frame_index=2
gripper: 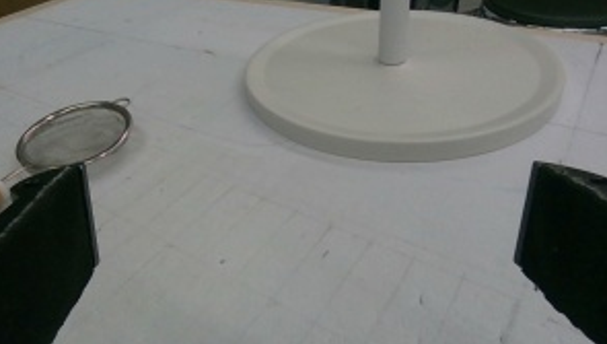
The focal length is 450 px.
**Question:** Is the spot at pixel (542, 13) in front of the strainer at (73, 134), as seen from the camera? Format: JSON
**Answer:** {"value": false}

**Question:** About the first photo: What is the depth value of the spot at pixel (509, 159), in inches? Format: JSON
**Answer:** {"value_in": 9.2}

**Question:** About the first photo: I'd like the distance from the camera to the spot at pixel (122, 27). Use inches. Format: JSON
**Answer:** {"value_in": 18.0}

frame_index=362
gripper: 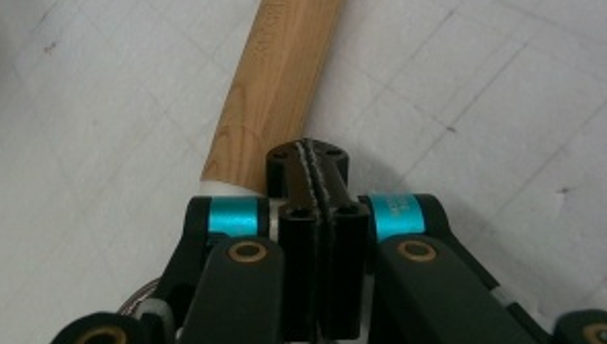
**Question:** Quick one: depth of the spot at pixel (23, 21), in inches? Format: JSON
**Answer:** {"value_in": 8.9}

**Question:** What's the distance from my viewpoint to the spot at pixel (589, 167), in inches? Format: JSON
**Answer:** {"value_in": 3.4}

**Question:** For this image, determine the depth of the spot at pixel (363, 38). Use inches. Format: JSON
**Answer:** {"value_in": 4.6}

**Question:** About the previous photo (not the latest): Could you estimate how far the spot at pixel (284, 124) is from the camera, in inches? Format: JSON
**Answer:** {"value_in": 10.5}

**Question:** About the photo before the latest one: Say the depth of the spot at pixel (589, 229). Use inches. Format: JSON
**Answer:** {"value_in": 3.1}

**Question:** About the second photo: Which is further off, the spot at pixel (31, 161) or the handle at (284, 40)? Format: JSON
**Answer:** {"value": "spot at pixel (31, 161)"}

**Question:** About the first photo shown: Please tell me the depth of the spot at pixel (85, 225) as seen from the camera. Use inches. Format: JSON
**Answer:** {"value_in": 3.1}

